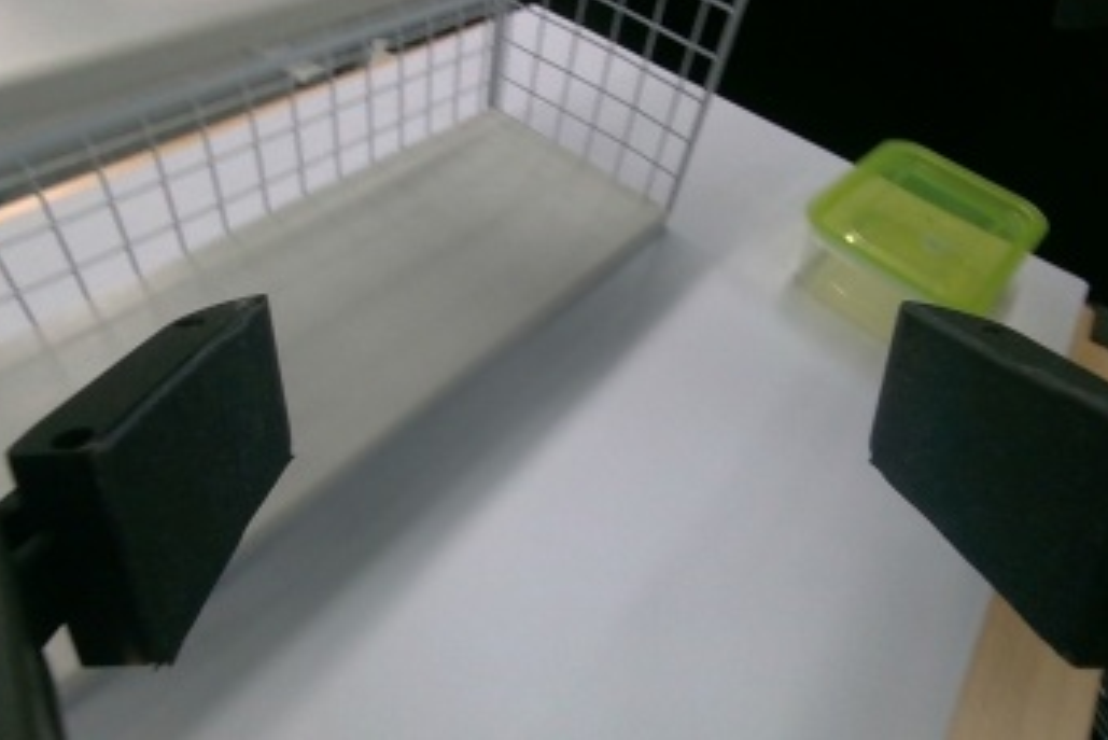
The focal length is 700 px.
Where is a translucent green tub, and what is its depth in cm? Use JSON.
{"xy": [925, 221], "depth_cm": 44.4}
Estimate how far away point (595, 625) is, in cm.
28.0
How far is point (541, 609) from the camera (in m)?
0.281
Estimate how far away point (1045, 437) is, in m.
0.072
